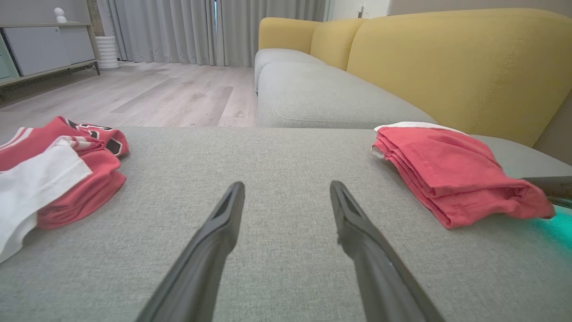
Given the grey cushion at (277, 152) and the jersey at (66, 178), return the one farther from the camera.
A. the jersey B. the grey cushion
B
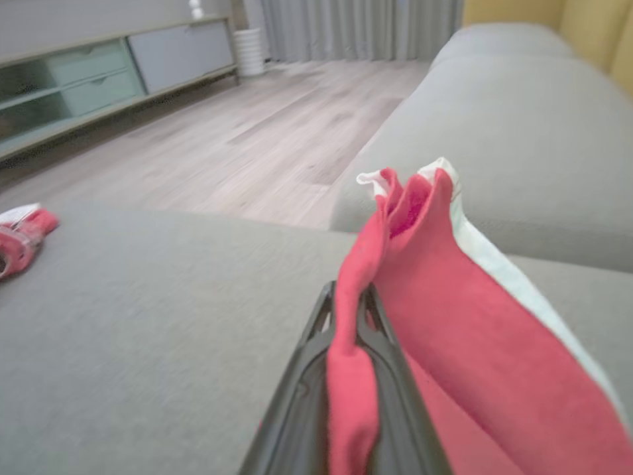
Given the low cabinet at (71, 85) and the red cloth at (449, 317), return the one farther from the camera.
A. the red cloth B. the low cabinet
B
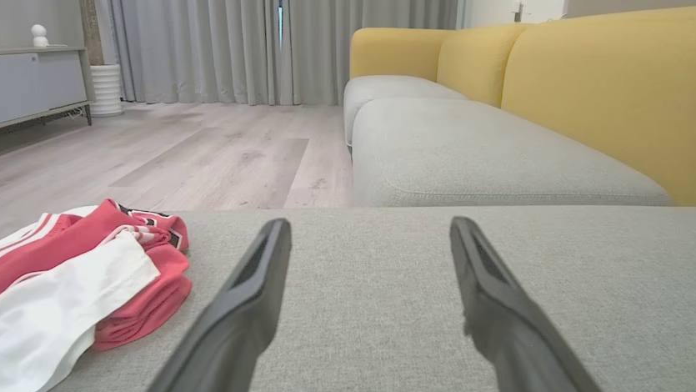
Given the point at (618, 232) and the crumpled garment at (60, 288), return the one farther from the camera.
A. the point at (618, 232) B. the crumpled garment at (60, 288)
A
